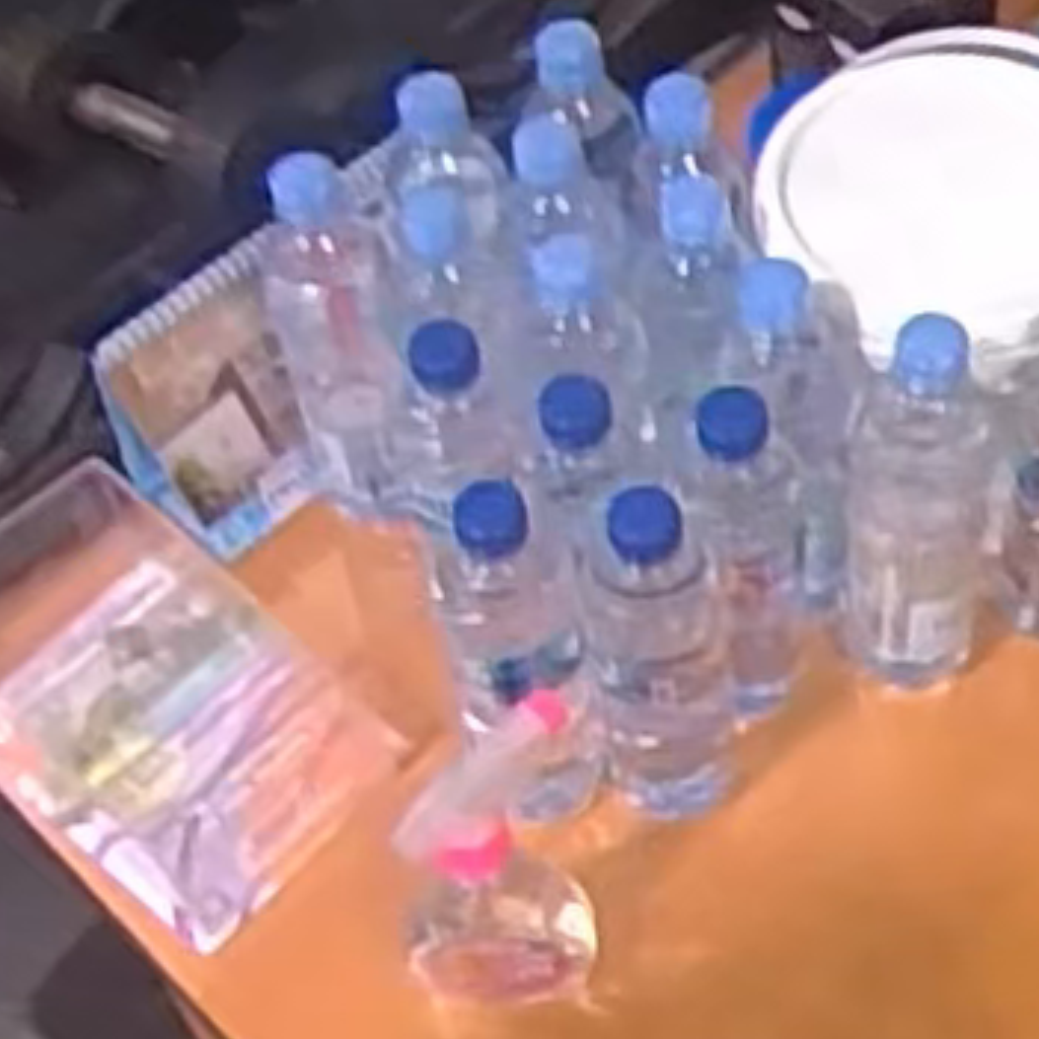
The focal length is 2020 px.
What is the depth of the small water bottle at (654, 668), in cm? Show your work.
Edges: (631, 483), (682, 815)
Actual size ≈ 16.1 cm
Apparent size = √((682 − 631)² + (815 − 483)²) = 336 px
Depth = focal length × actual size / apparent size = 2020 × 16.1 / 336 = 96.8 cm
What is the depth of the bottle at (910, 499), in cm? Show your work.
Edges: (924, 313), (914, 686)
Actual size ≈ 18.4 cm
Apparent size = √((924 − 914)² + (686 − 313)²) = 373 px
Depth = focal length × actual size / apparent size = 2020 × 18.4 / 373 = 99.6 cm
